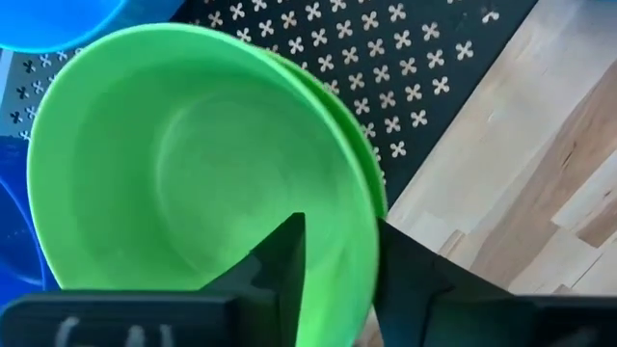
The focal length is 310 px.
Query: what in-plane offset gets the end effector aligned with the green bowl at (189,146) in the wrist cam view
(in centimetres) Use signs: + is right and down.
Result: (-6.4, -2.1)
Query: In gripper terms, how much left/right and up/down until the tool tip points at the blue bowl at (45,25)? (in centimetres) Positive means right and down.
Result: (-12.8, -7.2)
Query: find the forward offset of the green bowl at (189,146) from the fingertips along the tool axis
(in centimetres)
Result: 3.9
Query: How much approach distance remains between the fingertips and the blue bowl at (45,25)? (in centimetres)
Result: 5.6
